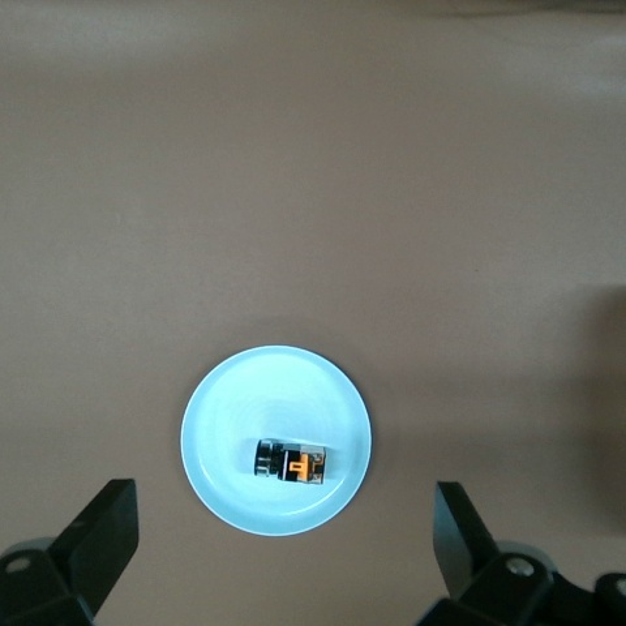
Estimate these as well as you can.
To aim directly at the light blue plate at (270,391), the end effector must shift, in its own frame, down.
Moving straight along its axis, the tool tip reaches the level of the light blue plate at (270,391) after 0.342 meters.
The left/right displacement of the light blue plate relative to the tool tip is 0.037 meters left.
